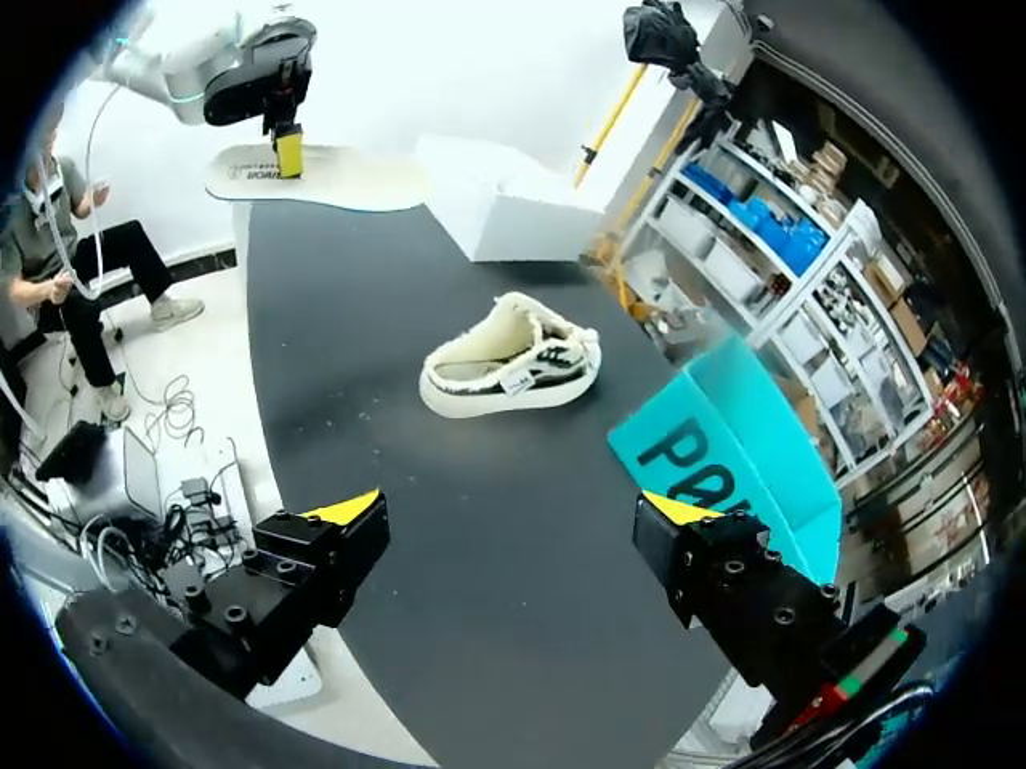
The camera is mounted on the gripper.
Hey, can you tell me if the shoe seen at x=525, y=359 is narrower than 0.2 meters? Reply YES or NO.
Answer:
YES.
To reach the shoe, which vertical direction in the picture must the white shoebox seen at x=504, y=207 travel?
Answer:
down
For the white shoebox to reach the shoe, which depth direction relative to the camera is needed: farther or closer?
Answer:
closer
